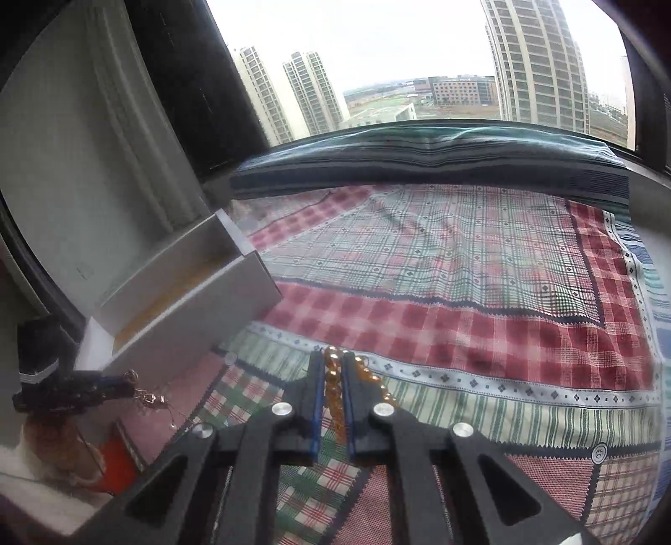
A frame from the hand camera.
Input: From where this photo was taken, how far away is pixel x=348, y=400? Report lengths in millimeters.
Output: about 84 millimeters
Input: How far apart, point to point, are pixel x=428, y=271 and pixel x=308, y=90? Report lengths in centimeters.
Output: about 71.0 centimeters
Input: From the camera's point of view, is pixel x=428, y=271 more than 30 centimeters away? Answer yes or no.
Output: yes
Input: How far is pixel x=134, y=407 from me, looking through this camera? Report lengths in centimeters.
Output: about 33.0 centimeters
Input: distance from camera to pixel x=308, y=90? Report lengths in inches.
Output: about 25.3 inches
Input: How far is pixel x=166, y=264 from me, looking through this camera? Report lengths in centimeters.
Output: about 55.1 centimeters
